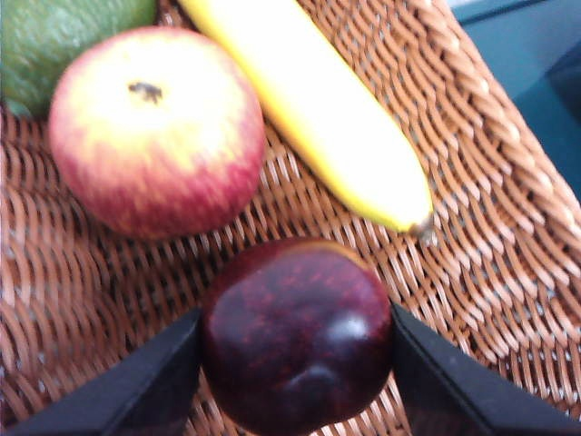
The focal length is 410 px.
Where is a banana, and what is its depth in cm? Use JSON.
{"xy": [319, 118], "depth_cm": 15.7}
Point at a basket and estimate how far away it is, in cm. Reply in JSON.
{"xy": [508, 245], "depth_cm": 15.3}
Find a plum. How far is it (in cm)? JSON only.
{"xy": [299, 333], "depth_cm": 10.0}
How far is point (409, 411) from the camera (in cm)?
10.3
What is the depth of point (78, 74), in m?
0.126
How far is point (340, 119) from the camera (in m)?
0.156
